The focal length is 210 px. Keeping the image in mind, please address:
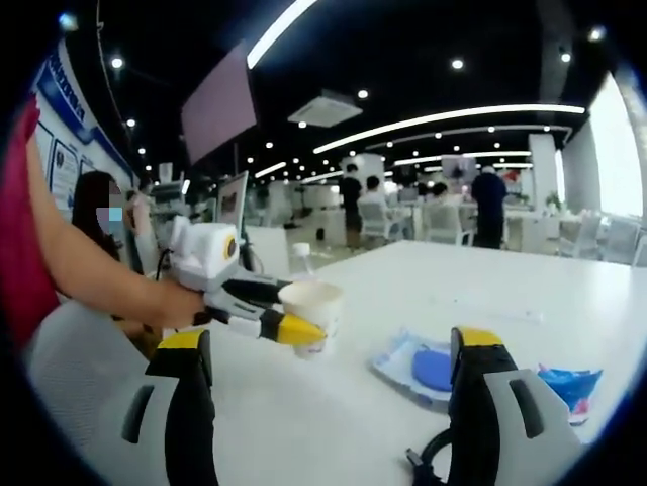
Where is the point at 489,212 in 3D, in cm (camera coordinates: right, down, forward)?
(190.7, -31.6, 200.2)

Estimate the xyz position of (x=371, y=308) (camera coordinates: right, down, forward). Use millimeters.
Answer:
(101, 162, 476)

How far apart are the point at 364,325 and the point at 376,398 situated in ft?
0.62

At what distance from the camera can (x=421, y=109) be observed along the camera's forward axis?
10.665 ft

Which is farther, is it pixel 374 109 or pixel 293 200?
pixel 293 200

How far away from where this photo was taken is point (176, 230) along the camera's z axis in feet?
0.57

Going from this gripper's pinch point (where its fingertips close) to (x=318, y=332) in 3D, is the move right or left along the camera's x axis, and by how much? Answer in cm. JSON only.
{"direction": "left", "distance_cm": 2.1}

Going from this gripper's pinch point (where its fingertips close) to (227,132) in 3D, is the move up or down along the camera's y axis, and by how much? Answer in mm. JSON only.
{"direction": "up", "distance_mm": 431}

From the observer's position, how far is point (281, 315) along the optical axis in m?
0.20

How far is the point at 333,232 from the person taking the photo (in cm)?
483.2

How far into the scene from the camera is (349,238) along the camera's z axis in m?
3.90

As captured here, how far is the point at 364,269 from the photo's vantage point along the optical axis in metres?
0.76

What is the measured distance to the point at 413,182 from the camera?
11.242 ft

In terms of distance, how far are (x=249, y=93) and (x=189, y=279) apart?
1.974 ft

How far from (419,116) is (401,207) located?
1.81m

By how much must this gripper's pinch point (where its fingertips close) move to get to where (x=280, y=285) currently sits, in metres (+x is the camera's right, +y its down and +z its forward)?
(-0.073, 0.004, 0.139)

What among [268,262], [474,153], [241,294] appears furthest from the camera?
[474,153]

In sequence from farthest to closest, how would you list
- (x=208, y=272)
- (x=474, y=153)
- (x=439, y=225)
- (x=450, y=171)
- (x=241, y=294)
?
1. (x=474, y=153)
2. (x=450, y=171)
3. (x=439, y=225)
4. (x=241, y=294)
5. (x=208, y=272)

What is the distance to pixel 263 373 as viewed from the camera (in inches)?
11.01

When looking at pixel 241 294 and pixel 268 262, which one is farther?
pixel 268 262

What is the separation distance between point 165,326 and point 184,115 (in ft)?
3.52

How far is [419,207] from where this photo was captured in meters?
3.46

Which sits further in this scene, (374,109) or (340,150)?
(340,150)

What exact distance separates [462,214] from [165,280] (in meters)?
2.82

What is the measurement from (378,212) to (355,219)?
0.78 m

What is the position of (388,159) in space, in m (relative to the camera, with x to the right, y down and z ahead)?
(1.639, -2.155, 5.398)

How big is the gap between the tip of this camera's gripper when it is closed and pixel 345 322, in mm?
323
